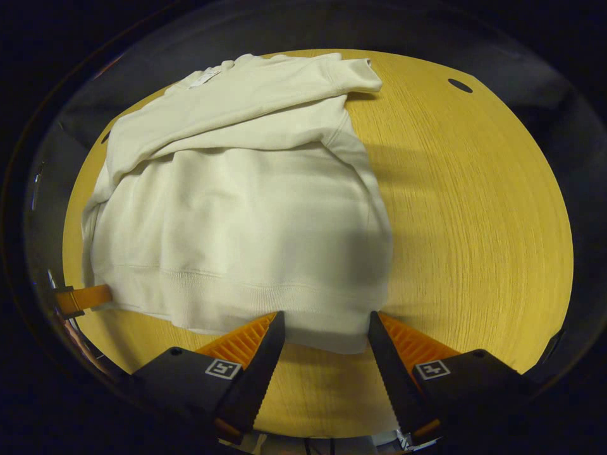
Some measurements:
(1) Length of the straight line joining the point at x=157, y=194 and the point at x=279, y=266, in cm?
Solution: approx. 15.4 cm
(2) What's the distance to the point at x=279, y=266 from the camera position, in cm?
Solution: approx. 13.9 cm
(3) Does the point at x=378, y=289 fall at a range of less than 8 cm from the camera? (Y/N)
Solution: N
